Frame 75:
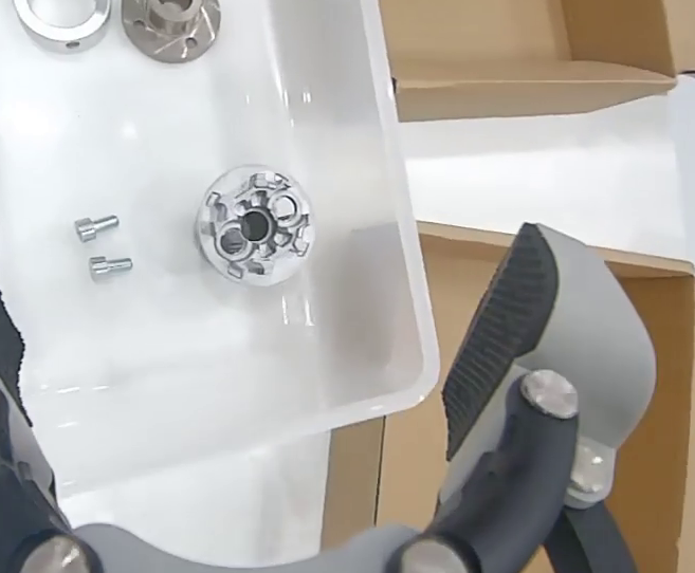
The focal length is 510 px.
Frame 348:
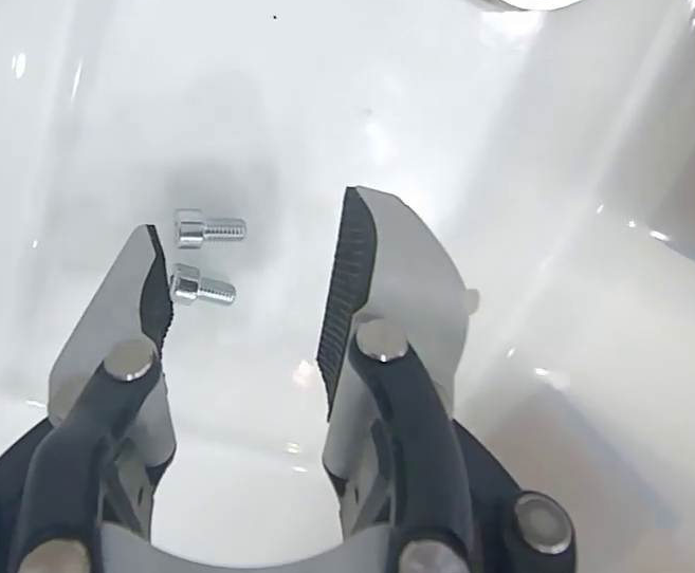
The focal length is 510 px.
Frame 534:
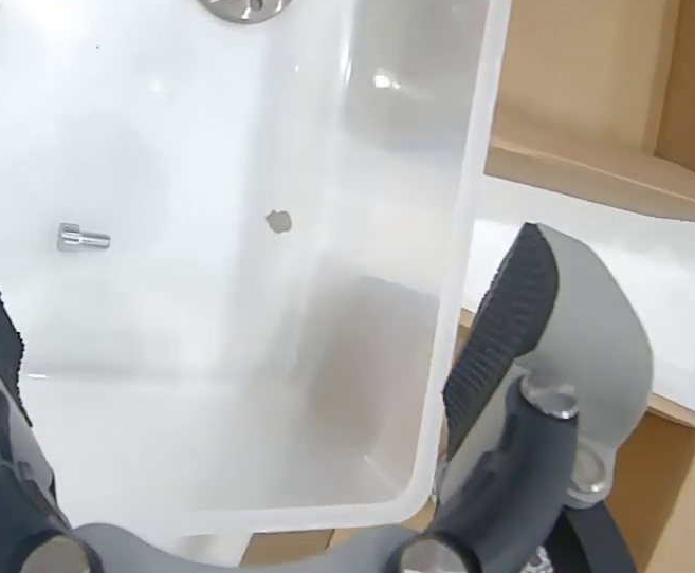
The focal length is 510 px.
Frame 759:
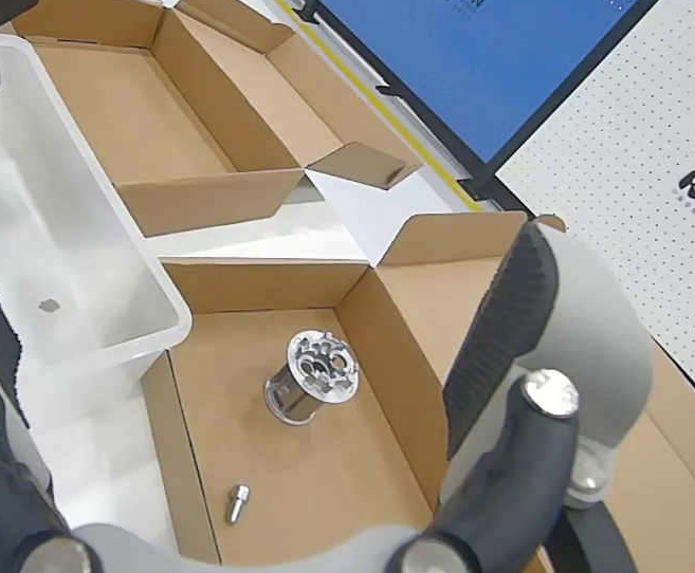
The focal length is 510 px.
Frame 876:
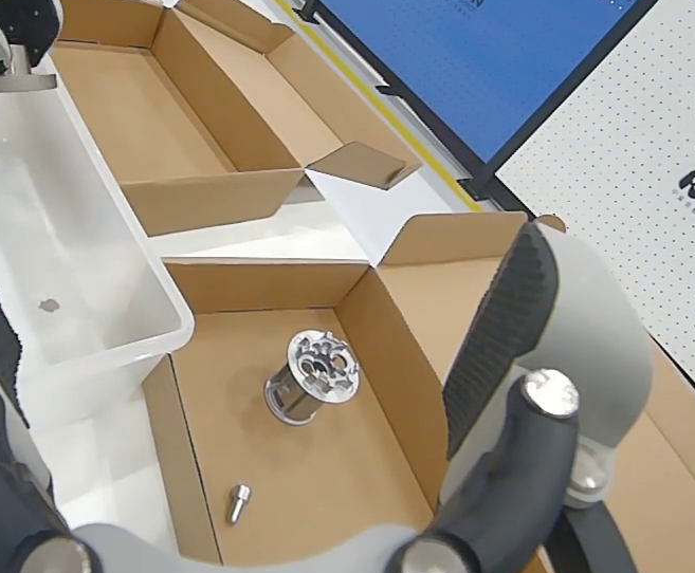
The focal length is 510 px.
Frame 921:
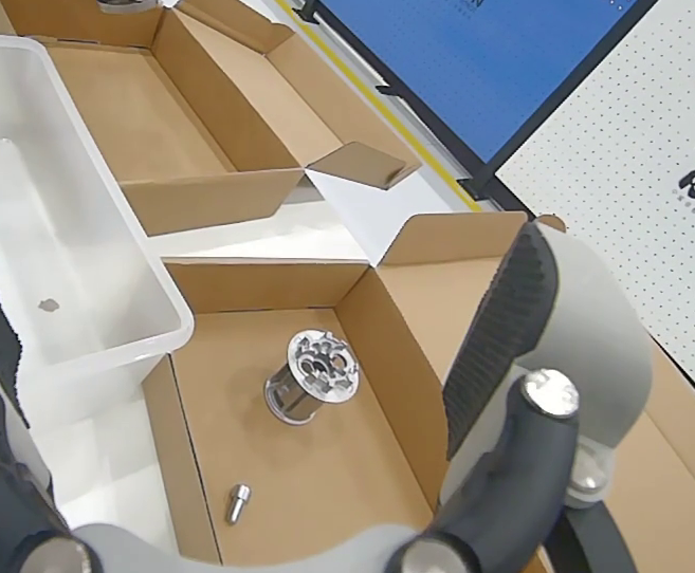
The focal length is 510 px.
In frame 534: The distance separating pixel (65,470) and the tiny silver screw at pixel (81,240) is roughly 0.09 m.
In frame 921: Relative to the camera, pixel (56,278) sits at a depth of 0.35 m.
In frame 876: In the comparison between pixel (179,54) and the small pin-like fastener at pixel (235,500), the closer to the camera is the small pin-like fastener at pixel (235,500).
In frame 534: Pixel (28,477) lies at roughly 0.07 m from the camera.
